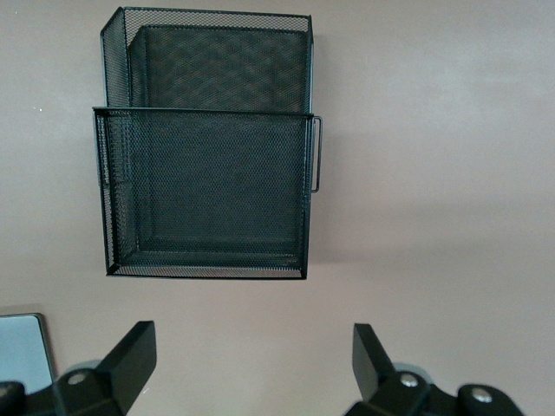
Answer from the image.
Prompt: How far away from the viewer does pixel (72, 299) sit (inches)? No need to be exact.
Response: about 22 in

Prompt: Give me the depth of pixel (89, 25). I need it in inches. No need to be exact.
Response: about 19 in

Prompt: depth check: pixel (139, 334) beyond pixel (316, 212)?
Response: no

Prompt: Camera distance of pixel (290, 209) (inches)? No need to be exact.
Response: about 21 in

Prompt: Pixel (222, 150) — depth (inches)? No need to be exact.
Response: about 20 in

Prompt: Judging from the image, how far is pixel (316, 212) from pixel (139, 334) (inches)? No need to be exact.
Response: about 17 in

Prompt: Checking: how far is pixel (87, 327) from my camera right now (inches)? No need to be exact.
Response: about 23 in

